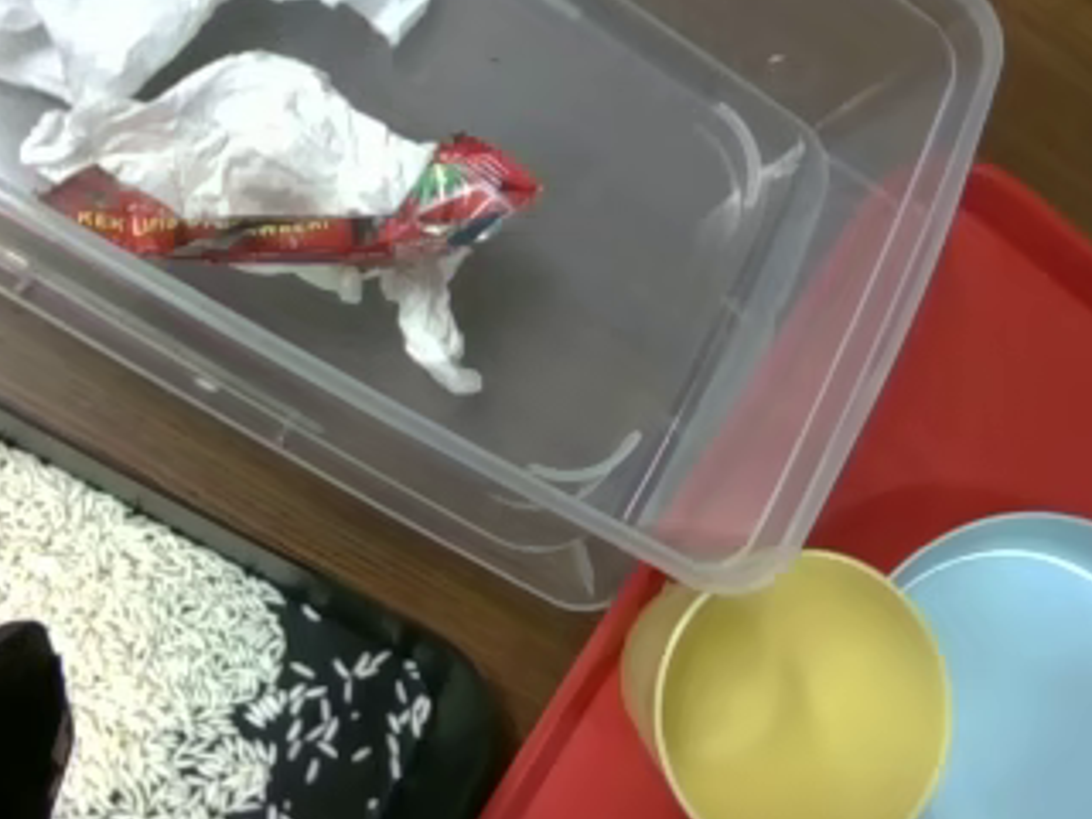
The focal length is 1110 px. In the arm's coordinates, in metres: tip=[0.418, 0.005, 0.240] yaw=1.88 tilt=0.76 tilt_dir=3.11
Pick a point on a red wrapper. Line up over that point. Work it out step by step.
Red wrapper: at (469, 189)
Where the gripper would land: (351, 606)
Offset right in the picture ≈ 0.019 m
Offset up in the picture ≈ 0.110 m
Picture right, in the arm's axes = (cos(yaw), sin(yaw)) = (cos(1.88), sin(1.88)) = (-0.304, 0.953)
Picture up, in the arm's axes = (-sin(yaw), cos(yaw)) = (-0.953, -0.304)
Move = offset right * picture right + offset up * picture up = 0.019 * (-0.304, 0.953) + 0.110 * (-0.953, -0.304) = (-0.111, -0.015) m
Target = tip + move = (0.418, 0.005) + (-0.111, -0.015) = (0.307, -0.010) m
Length of the move = sqrt((-0.111)^2 + (-0.015)^2) = 0.112 m
Already lined up (within 0.02 m)? 0.112 >= 0.02, so no
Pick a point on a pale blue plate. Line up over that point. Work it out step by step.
Pale blue plate: at (1045, 595)
Where the gripper would land: (351, 606)
Offset right in the picture ≈ 0.242 m
Offset up in the picture ≈ 0.002 m
Picture right, in the arm's axes = (cos(yaw), sin(yaw)) = (cos(1.88), sin(1.88)) = (-0.304, 0.953)
Picture up, in the arm's axes = (-sin(yaw), cos(yaw)) = (-0.953, -0.304)
Move = offset right * picture right + offset up * picture up = 0.242 * (-0.304, 0.953) + 0.002 * (-0.953, -0.304) = (-0.075, 0.230) m
Target = tip + move = (0.418, 0.005) + (-0.075, 0.230) = (0.343, 0.235) m
Length of the move = sqrt((-0.075)^2 + 0.230^2) = 0.242 m
Already lined up (within 0.02 m)? 0.242 >= 0.02, so no
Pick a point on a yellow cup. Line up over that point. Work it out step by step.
Yellow cup: at (783, 680)
Where the gripper would land: (351, 606)
Offset right in the picture ≈ 0.112 m
Offset up in the picture ≈ -0.019 m
Picture right, in the arm's axes = (cos(yaw), sin(yaw)) = (cos(1.88), sin(1.88)) = (-0.304, 0.953)
Picture up, in the arm's axes = (-sin(yaw), cos(yaw)) = (-0.953, -0.304)
Move = offset right * picture right + offset up * picture up = 0.112 * (-0.304, 0.953) + (-0.019) * (-0.953, -0.304) = (-0.016, 0.113) m
Target = tip + move = (0.418, 0.005) + (-0.016, 0.113) = (0.402, 0.118) m
Length of the move = sqrt((-0.016)^2 + 0.113^2) = 0.114 m
Already lined up (within 0.02 m)? 0.114 >= 0.02, so no
